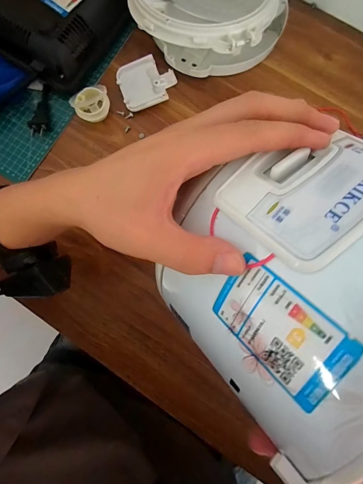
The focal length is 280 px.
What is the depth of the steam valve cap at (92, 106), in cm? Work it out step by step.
Opposite edges: (69, 104), (110, 104)
Real size ≈ 5.7 cm
Size in the image = 110 − 69 = 41 px
Depth = focal length × real size / size in the image = 280 × 5.7 / 41 = 38.9 cm
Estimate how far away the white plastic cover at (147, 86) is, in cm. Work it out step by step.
Opposite edges: (121, 94), (173, 71)
Real size ≈ 8.2 cm
Size in the image = √((173 − 121)² + (94 − 71)²) = 57 px
Depth = focal length × real size / size in the image = 280 × 8.2 / 57 = 40.3 cm
